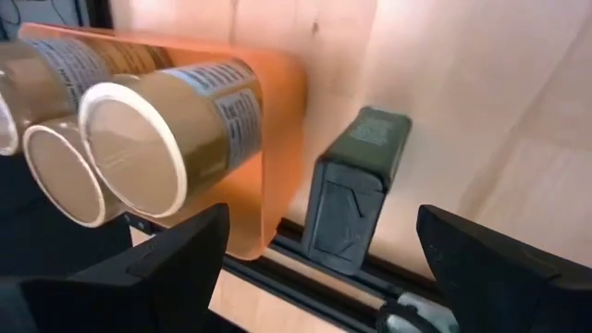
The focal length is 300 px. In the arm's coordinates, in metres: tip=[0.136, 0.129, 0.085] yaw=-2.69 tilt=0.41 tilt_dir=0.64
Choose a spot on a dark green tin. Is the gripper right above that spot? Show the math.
Dark green tin: at (356, 200)
Where the gripper would land: (340, 198)
Error right in the picture: about 0.007 m
Error up in the picture: about 0.000 m
Picture right, in the arm's axes = (cos(yaw), sin(yaw)) = (cos(-2.69), sin(-2.69)) = (-0.900, -0.436)
Picture up, in the arm's axes = (-sin(yaw), cos(yaw)) = (0.436, -0.900)
Move = error right * picture right + error up * picture up = 0.007 * (-0.900, -0.436) + 0.000 * (0.436, -0.900) = (-0.006, -0.003) m
Goal = tip + move = (0.136, 0.129) + (-0.006, -0.003) = (0.130, 0.126) m
Length of the move = sqrt((-0.006)^2 + (-0.003)^2) = 0.007 m
Lined up (within 0.02 m)? 0.007 < 0.02, so yes
